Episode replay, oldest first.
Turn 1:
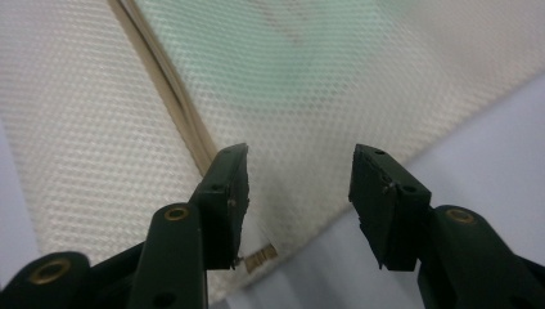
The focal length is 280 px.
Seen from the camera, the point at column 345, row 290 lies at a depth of 4.9 inches.
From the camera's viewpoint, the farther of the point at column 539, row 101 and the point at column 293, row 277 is the point at column 539, row 101.
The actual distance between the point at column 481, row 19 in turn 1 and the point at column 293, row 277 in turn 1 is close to 7.5 inches.
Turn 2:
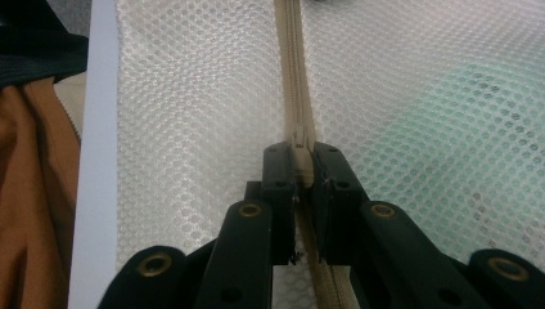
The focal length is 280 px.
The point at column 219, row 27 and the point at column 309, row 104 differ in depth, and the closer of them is the point at column 309, row 104.
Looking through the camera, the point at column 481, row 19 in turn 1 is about 6.8 inches away.
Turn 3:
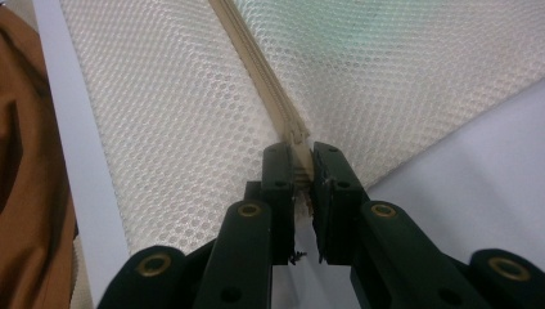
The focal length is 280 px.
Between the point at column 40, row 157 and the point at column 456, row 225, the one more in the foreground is the point at column 456, row 225.
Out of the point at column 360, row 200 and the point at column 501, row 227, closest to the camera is the point at column 360, row 200.
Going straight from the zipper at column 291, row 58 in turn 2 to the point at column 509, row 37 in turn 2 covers 4.2 inches.
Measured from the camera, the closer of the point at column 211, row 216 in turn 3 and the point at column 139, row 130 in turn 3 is the point at column 211, row 216 in turn 3.
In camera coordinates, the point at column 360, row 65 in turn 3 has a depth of 5.8 inches.
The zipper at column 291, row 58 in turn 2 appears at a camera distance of 4.9 inches.
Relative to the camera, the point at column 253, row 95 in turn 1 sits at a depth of 5.9 inches.
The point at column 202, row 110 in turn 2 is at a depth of 5.0 inches.
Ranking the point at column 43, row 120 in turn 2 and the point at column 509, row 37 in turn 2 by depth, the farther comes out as the point at column 43, row 120 in turn 2.
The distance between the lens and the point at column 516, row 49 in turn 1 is 6.5 inches.
